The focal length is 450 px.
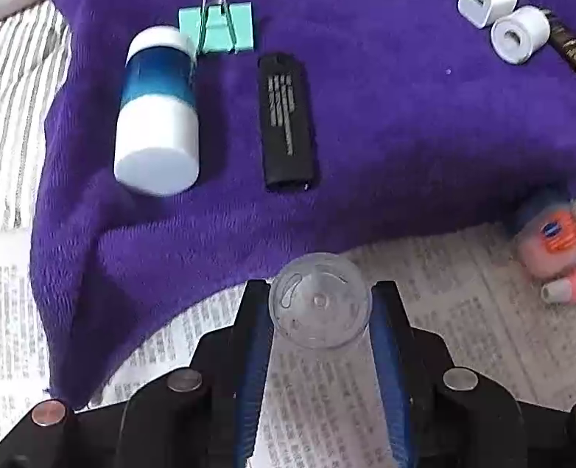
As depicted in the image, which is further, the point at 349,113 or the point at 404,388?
the point at 349,113

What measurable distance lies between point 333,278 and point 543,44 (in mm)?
250

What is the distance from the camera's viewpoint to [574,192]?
0.188m

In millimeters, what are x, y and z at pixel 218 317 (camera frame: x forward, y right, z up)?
(174, -27, -33)

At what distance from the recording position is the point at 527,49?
0.745 ft

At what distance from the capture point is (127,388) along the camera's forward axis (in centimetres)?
15.8

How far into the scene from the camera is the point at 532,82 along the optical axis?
234 millimetres

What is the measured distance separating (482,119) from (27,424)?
9.19 inches

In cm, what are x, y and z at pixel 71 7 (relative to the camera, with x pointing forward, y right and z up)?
(22.4, -13.4, 13.0)

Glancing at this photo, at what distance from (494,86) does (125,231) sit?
210 mm

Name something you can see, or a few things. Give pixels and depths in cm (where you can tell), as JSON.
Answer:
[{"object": "purple towel", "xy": [387, 110], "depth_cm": 21.9}, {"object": "clear cap", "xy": [320, 309]}]

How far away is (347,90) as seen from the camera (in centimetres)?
22.4

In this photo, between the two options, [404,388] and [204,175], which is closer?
[404,388]

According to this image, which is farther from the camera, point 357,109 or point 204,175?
point 357,109

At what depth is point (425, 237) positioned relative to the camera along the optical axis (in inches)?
7.50

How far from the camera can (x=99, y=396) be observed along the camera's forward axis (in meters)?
0.156

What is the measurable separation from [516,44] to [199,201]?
208mm

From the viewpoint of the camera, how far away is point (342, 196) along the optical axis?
0.519 feet
